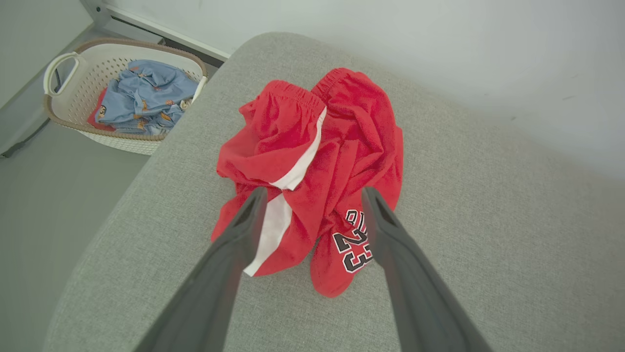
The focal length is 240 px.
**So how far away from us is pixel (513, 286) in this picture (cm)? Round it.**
24 cm, roughly.

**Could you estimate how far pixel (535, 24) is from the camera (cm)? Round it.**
Maybe 34 cm.

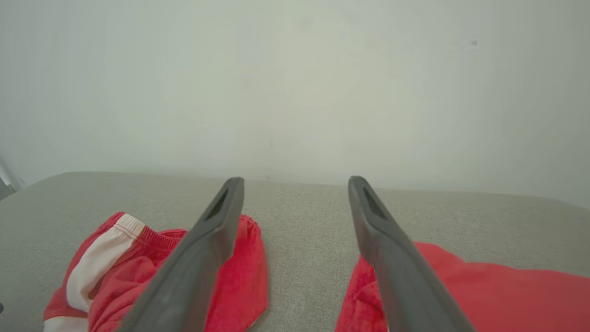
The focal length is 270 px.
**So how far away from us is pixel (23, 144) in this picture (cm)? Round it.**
83 cm, roughly.

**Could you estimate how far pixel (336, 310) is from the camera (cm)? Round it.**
Maybe 24 cm.

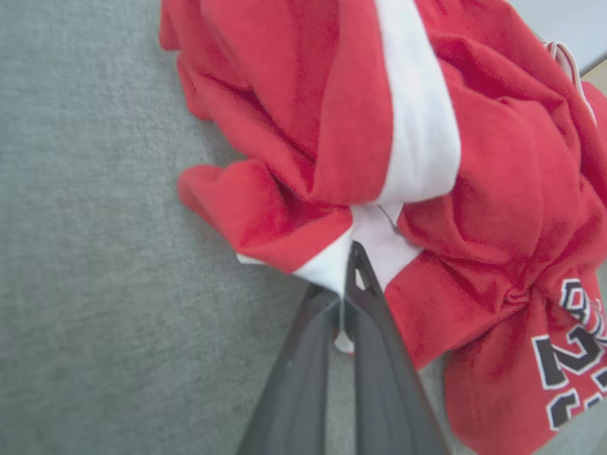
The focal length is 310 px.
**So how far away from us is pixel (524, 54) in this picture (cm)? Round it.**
12 cm, roughly.

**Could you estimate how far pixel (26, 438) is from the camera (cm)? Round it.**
Maybe 7 cm.

